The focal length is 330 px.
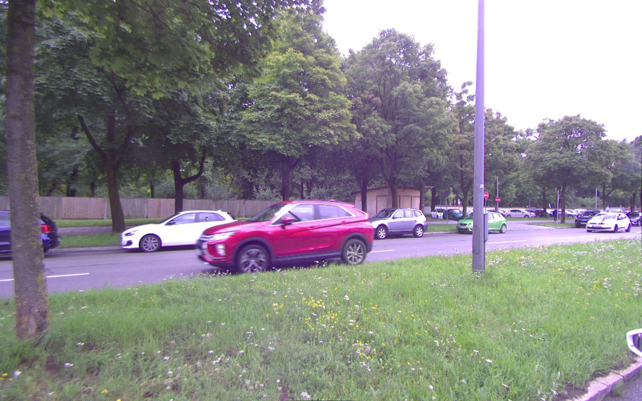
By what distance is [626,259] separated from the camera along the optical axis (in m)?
7.82

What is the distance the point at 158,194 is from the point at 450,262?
30.8 metres

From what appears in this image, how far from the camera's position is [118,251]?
1121 cm

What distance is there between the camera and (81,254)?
34.0ft

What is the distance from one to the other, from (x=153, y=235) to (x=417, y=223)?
13.5 metres

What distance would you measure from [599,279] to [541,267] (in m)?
1.17

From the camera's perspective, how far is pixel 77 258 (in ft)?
30.8

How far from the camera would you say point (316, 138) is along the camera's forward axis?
15.7m

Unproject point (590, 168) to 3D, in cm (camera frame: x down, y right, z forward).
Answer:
(-330, 2667, 3295)

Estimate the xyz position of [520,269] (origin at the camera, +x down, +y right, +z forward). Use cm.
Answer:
(126, 389, 652)

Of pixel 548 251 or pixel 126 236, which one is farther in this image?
pixel 126 236

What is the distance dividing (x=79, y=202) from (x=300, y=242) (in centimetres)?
2840

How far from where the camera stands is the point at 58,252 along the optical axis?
1095cm

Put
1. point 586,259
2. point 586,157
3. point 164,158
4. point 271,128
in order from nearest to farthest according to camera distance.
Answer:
point 586,259 < point 271,128 < point 164,158 < point 586,157

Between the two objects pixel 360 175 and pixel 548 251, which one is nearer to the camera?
pixel 548 251

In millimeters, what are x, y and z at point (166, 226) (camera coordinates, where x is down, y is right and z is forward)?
(838, -5754, 12064)

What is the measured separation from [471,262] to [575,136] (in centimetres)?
3589

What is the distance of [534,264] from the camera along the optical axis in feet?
23.6

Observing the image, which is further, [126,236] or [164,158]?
[164,158]

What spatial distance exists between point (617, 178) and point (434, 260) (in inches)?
1709

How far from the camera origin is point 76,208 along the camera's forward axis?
27.7 m

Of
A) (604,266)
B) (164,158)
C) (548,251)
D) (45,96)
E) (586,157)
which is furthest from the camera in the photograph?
(586,157)

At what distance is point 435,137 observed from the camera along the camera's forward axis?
20.3 metres
